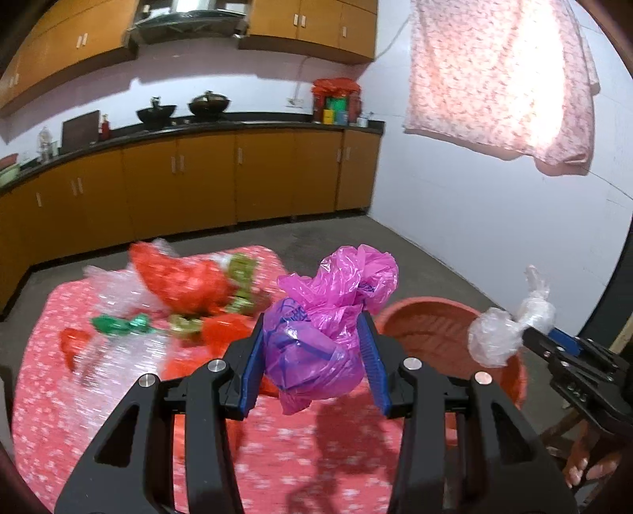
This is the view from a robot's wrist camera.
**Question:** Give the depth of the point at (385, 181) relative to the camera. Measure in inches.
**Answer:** around 75.2in

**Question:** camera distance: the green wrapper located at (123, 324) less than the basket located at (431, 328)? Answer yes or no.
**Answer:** yes

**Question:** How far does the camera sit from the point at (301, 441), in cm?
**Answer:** around 19.1cm

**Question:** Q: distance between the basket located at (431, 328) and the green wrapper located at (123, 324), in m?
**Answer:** around 0.512m

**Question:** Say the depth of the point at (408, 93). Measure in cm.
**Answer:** around 143.5cm

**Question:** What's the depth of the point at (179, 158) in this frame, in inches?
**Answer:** around 49.9in

